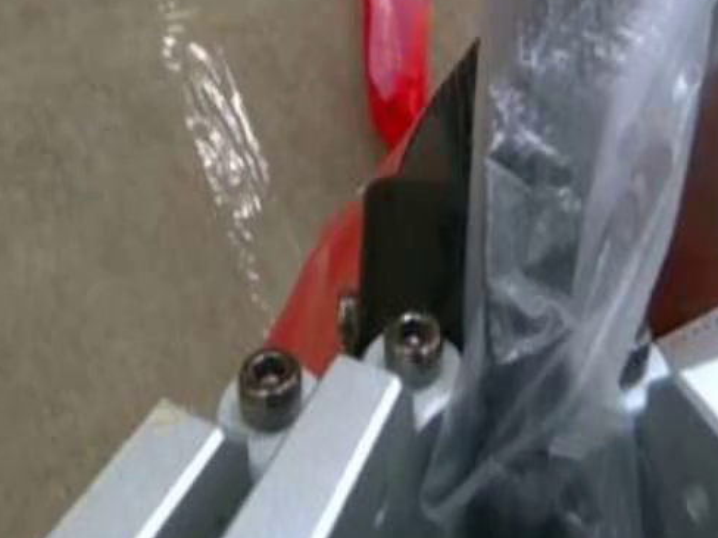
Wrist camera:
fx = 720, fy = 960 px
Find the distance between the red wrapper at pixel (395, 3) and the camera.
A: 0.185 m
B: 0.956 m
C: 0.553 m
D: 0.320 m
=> C
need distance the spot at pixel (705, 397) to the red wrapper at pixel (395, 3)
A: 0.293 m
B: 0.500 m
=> B
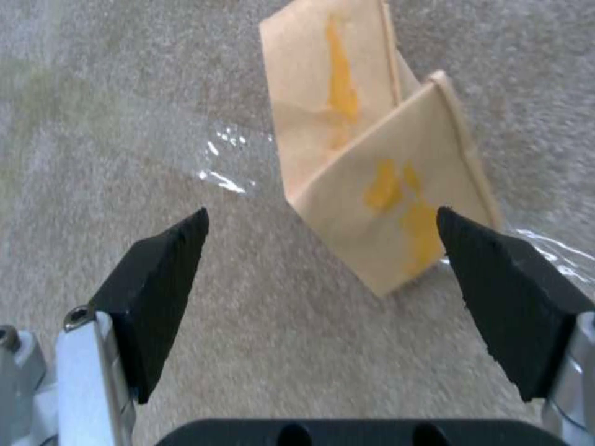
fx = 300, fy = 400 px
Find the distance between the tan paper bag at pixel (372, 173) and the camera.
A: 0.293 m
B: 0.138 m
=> B
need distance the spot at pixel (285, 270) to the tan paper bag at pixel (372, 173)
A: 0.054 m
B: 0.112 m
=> B
